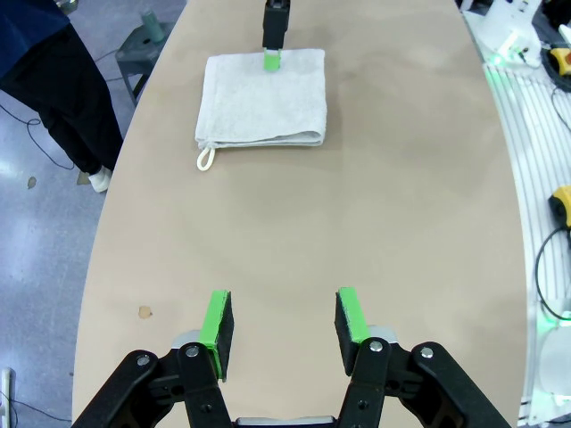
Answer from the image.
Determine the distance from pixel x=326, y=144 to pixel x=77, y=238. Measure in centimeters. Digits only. 142.8
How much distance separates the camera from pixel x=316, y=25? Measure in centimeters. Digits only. 51.5
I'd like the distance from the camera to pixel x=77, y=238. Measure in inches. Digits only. 53.4
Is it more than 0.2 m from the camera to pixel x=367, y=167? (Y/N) Y
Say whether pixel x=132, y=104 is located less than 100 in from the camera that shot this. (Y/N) Y
